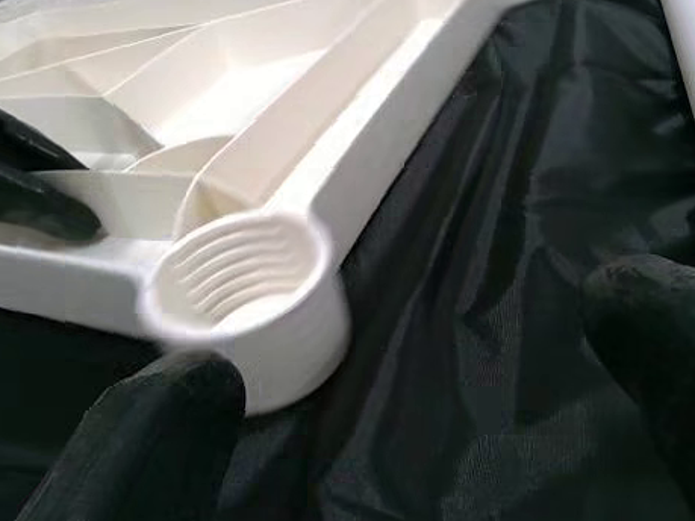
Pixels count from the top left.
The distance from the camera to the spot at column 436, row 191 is 237 millimeters.
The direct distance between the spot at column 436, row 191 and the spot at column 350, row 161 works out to 39 millimeters.
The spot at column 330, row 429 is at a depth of 158 millimeters.
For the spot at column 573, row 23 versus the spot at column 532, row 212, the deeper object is the spot at column 573, row 23.
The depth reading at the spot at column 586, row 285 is 98 millimeters.
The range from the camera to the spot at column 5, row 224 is 248 millimeters.
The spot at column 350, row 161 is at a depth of 219 millimeters.
